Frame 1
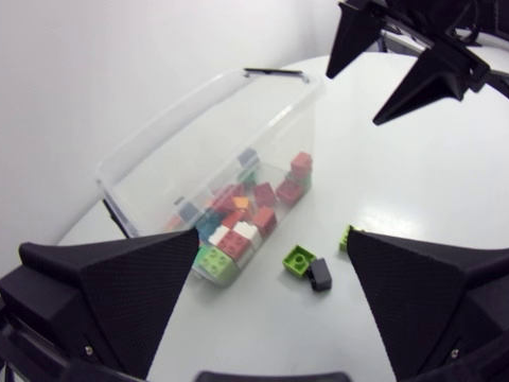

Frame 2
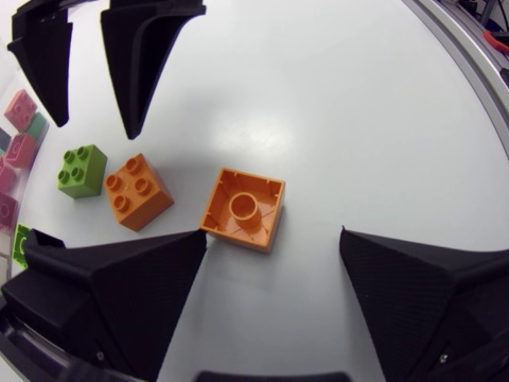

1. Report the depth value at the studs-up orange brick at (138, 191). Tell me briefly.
Maybe 0.118 m.
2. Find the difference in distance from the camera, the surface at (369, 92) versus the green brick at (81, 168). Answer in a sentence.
That's about 0.021 m.
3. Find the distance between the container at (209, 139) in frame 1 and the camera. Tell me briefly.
Looks like 0.385 m.
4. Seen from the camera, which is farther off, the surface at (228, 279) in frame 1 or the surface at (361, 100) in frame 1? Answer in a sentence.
It's the surface at (361, 100) in frame 1.
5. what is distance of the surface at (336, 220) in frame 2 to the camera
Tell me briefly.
0.122 m.
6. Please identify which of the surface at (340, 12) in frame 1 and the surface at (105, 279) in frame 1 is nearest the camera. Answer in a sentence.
That's the surface at (105, 279) in frame 1.
